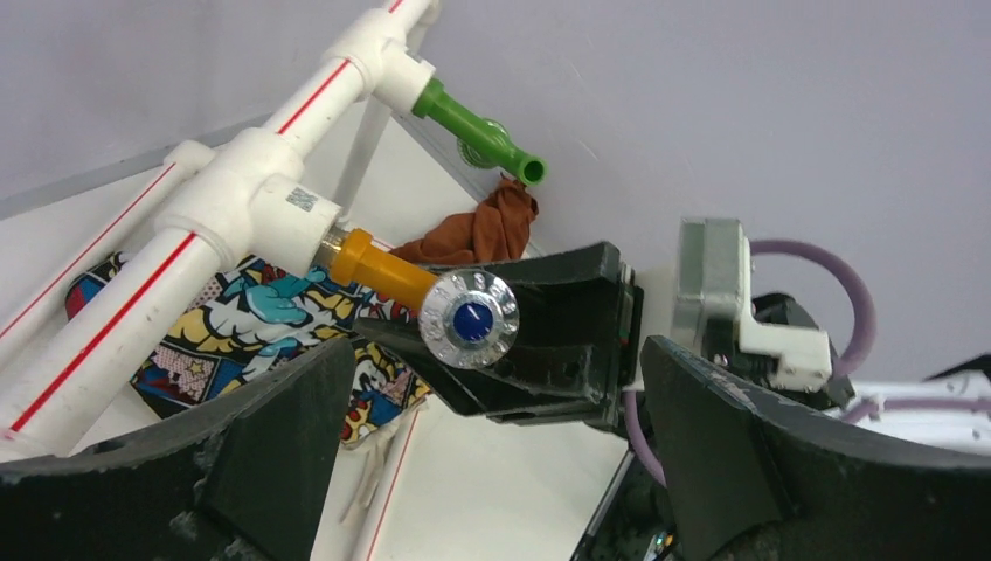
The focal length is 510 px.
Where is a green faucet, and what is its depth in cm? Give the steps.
Pixel: (490, 151)
Opposite edges: (419, 97), (538, 183)
Apparent size = sqrt((538 - 419)^2 + (183 - 97)^2) = 147 px
Actual size: about 9.4 cm
Distance = focal length * actual size / apparent size = 510 * 9.4 / 147 = 32.6 cm
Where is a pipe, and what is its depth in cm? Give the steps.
Pixel: (53, 403)
Opposite edges: (78, 315), (135, 367)
Apparent size = sqrt((135 - 78)^2 + (367 - 315)^2) = 77 px
Actual size: about 2.4 cm
Distance = focal length * actual size / apparent size = 510 * 2.4 / 77 = 15.9 cm
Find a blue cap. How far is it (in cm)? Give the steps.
Pixel: (472, 321)
Opposite edges: (458, 307), (487, 335)
Apparent size = sqrt((487 - 458)^2 + (335 - 307)^2) = 40 px
Actual size: about 1.5 cm
Distance = focal length * actual size / apparent size = 510 * 1.5 / 40 = 19.1 cm
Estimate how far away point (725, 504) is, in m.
0.093
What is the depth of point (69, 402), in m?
0.149
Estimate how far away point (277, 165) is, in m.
0.220
